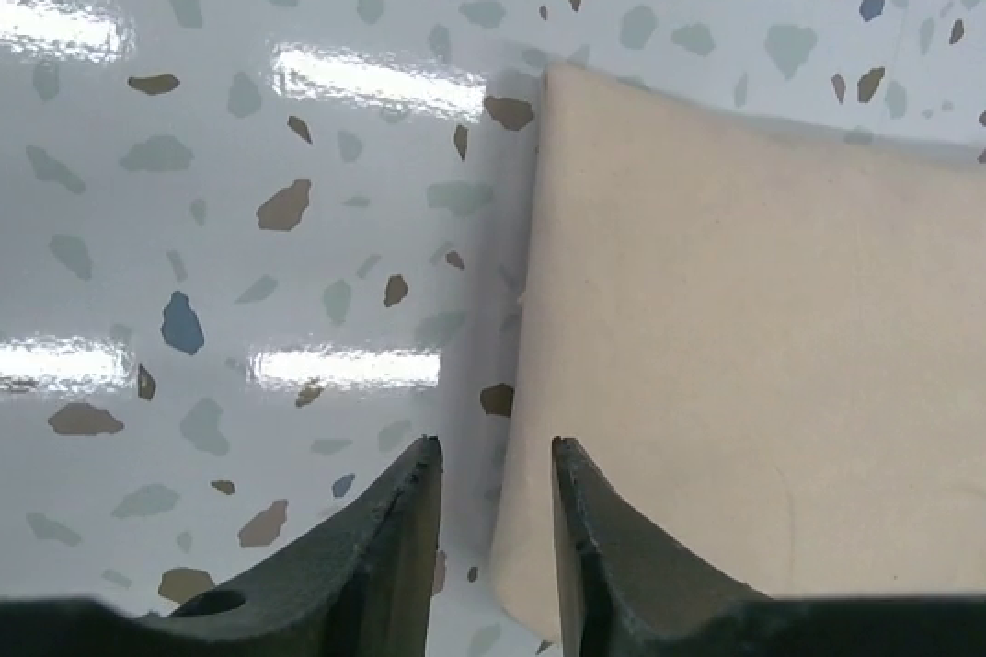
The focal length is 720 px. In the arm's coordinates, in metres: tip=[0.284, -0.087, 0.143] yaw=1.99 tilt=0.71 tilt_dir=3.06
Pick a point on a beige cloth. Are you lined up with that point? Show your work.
Beige cloth: pixel (810, 345)
Spot straight below the gripper: (375, 317)
Gap right in the image ~ 0.155 m
Gap up in the image ~ -0.012 m
Image right, in the arm's axes = (cos(yaw), sin(yaw)) = (cos(1.99), sin(1.99)) = (-0.407, 0.913)
Image up, in the arm's axes = (-sin(yaw), cos(yaw)) = (-0.913, -0.407)
Move = gap right * image right + gap up * image up = 0.155 * (-0.407, 0.913) + (-0.012) * (-0.913, -0.407) = (-0.052, 0.146) m
Target = tip + move = (0.284, -0.087) + (-0.052, 0.146) = (0.232, 0.059) m
Distance to move = sqrt((-0.052)**2 + 0.146**2) = 0.155 m
Lined up (within 0.02 m)? 0.155 >= 0.02, so no
